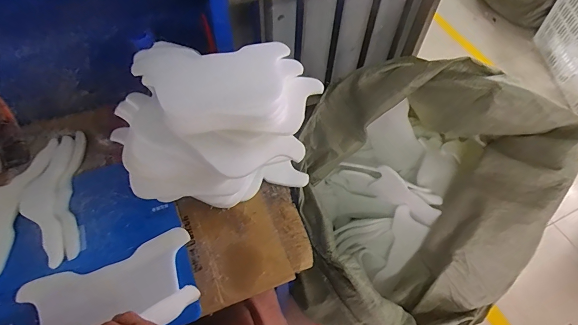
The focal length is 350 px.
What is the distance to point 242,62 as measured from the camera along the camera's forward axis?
541mm

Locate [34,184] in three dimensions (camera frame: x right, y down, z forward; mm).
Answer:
(-450, 39, 625)

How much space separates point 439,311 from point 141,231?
0.626 meters

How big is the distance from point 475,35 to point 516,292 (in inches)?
48.71

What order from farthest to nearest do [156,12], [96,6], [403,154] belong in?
[403,154], [156,12], [96,6]

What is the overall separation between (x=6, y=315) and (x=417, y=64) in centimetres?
85.6

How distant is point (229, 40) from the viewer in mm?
619

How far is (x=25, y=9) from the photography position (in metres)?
0.477

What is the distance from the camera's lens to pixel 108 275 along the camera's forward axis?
1.804 ft

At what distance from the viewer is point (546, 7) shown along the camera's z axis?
1.737m

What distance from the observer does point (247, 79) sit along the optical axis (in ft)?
1.712

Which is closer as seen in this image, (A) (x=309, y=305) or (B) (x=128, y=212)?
(B) (x=128, y=212)

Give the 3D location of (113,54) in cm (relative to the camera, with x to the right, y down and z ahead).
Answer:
(-32.6, -20.2, 65.7)

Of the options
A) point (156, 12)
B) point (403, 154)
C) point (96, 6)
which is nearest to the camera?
point (96, 6)

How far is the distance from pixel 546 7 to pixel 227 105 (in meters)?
1.940

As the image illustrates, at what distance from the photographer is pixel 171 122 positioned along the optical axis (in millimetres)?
537

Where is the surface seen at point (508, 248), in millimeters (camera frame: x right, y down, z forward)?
(436, 172, 703)

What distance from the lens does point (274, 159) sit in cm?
58.0

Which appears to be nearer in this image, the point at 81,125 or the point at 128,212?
the point at 128,212

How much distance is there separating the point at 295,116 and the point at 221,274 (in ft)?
0.913

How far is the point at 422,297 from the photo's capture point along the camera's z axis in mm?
756

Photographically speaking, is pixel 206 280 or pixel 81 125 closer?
pixel 206 280

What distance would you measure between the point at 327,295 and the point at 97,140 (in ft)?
1.850
